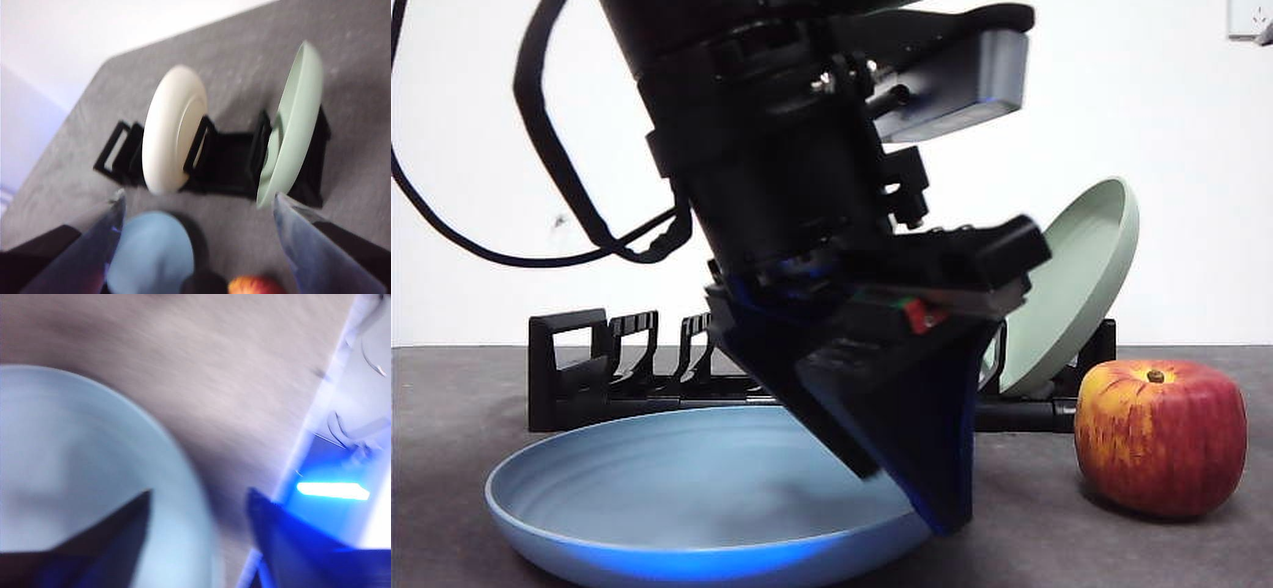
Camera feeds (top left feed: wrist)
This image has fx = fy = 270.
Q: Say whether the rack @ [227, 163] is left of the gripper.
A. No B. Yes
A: A
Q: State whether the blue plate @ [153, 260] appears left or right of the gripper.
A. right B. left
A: B
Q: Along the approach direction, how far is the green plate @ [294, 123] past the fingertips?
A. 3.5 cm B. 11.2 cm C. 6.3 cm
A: B
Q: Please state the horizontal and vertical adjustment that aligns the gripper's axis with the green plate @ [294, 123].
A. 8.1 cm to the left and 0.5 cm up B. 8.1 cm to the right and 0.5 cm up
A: B
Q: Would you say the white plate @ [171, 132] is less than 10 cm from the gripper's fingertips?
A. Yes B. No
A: B
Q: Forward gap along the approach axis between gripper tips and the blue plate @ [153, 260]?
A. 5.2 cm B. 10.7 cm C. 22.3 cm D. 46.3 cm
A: C
